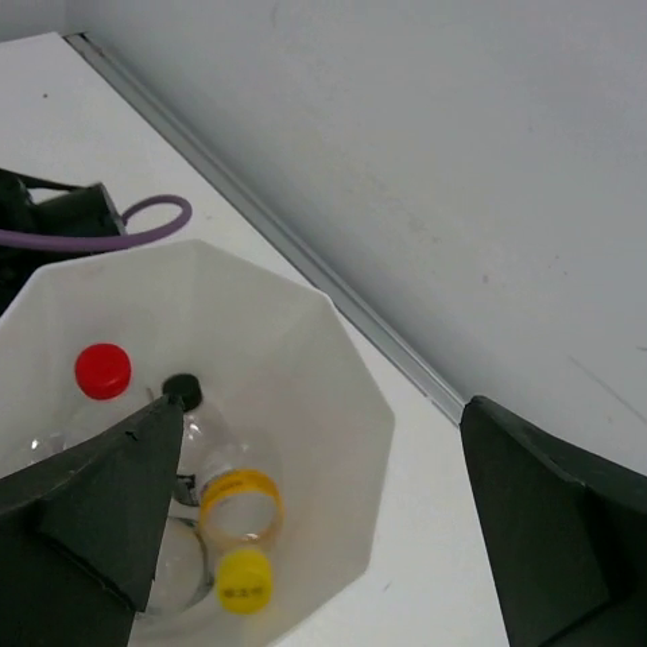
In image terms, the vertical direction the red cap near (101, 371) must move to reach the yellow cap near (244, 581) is down.
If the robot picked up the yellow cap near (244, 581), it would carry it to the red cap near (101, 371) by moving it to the left in the frame.
